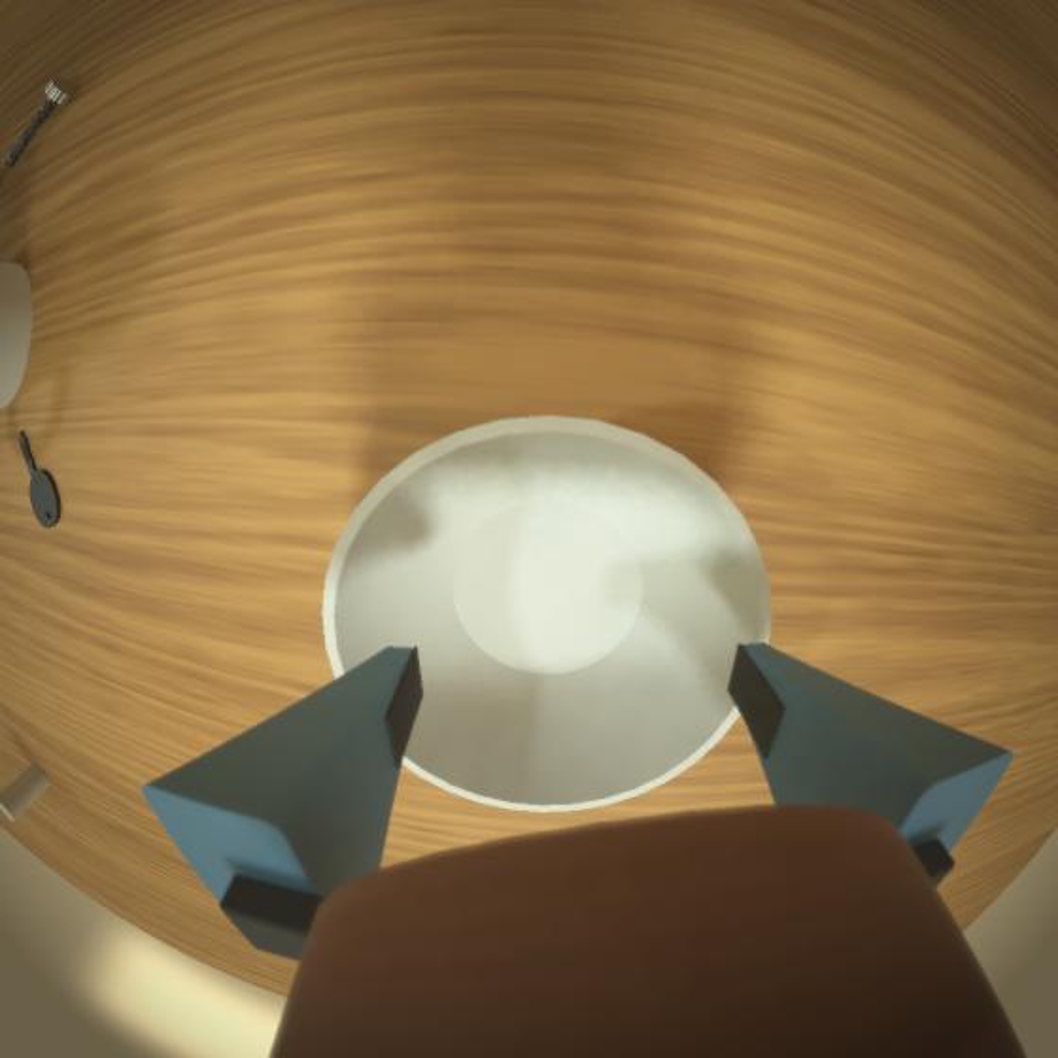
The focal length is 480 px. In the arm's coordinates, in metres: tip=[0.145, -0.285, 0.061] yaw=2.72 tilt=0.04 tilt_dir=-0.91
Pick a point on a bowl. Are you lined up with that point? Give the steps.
Bowl: pixel (552, 609)
Where the gripper would land: (573, 591)
Gap right in the image ≈ -0.005 m
Gap up in the image ≈ -0.006 m
Image right, in the arm's axes = (cos(yaw), sin(yaw)) = (cos(2.72), sin(2.72)) = (-0.912, 0.409)
Image up, in the arm's axes = (-sin(yaw), cos(yaw)) = (-0.409, -0.912)
Move = gap right × image right + gap up × image up = -0.005 × (-0.912, 0.409) + (-0.006) × (-0.409, -0.912) = (0.007, 0.003) m
New position = tip + move = (0.145, -0.285) + (0.007, 0.003) = (0.152, -0.282) m
Length of the move = √(0.007² + 0.003²) = 0.008 m
Lined up (within 0.02 m)? 0.008 < 0.02, so yes
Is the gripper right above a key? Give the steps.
Key: pixel (40, 490)
Where the gripper would land: (573, 591)
Gap right in the image ≈ -0.237 m
Gap up in the image ≈ 0.035 m
Image right, in the arm's axes = (cos(yaw), sin(yaw)) = (cos(2.72), sin(2.72)) = (-0.912, 0.409)
Image up, in the arm's axes = (-sin(yaw), cos(yaw)) = (-0.409, -0.912)
Move = gap right × image right + gap up × image up = -0.237 × (-0.912, 0.409) + 0.035 × (-0.409, -0.912) = (0.202, -0.129) m
New position = tip + move = (0.145, -0.285) + (0.202, -0.129) = (0.347, -0.414) m
Length of the move = √(0.202² + (-0.129)²) = 0.240 m
Lined up (within 0.02 m)? 0.240 ≥ 0.02, so no
